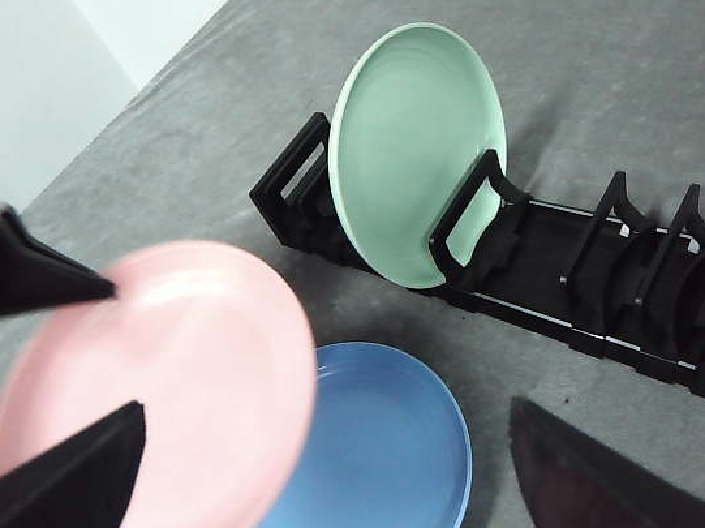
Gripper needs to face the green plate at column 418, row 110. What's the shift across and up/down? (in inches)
right: 2.9 inches and up: 1.1 inches
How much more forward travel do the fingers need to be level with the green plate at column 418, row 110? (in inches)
approximately 14.9 inches
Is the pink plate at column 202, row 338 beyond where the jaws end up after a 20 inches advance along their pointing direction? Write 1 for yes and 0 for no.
0
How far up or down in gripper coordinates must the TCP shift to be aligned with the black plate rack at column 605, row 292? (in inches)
down: 3.6 inches
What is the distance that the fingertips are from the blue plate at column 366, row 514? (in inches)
approximately 12.6 inches
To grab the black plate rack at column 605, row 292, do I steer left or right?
right
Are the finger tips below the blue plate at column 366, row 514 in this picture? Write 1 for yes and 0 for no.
0
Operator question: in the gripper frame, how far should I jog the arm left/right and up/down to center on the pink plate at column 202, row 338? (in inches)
left: 3.2 inches and down: 4.0 inches
